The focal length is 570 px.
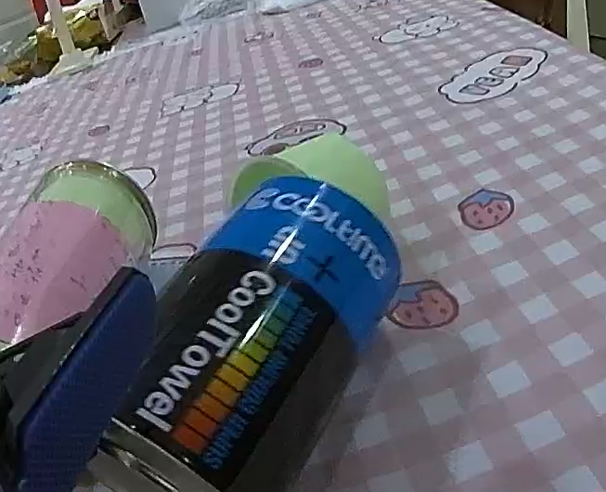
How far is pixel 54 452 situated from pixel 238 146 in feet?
1.107

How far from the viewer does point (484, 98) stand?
0.357m

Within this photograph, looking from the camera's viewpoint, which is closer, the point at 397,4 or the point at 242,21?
the point at 397,4

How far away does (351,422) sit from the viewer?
0.190 metres

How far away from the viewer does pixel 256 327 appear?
0.158 m

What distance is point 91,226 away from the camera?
233 millimetres

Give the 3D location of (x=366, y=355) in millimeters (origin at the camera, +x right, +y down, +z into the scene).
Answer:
(23, 41, 213)

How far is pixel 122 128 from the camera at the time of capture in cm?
50.8

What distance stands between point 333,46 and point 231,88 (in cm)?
11.2

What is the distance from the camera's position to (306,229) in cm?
18.3

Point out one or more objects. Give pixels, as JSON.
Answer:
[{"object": "small green cup", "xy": [313, 166]}]

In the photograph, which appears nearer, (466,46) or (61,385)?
(61,385)

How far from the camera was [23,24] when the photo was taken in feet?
4.017

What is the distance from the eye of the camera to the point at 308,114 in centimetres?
41.4

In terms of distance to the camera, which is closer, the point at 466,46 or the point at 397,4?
the point at 466,46

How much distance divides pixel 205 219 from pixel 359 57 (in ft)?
0.821

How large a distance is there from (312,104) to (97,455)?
341mm

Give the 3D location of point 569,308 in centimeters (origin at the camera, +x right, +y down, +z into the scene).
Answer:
(9.7, 2.7, 19.7)
